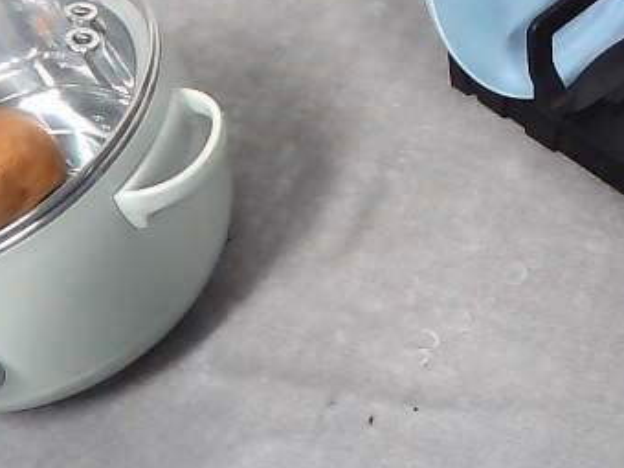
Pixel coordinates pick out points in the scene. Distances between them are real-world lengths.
The distance of point column 180, row 412 from point column 492, row 298 is about 18.3 cm.
The distance from the camera to point column 66, row 345 is 41.7 cm.
Point column 492, row 360 lies at roughly 43.1 cm from the camera.
In camera coordinates, point column 492, row 298 has a depth of 45.5 cm.
The camera is separated from point column 61, row 19 by 50.1 cm.
From the viewpoint of this photo, point column 180, row 412 is 45.2 cm away.
The z-distance from the camera to point column 617, row 397 is 40.4 cm.
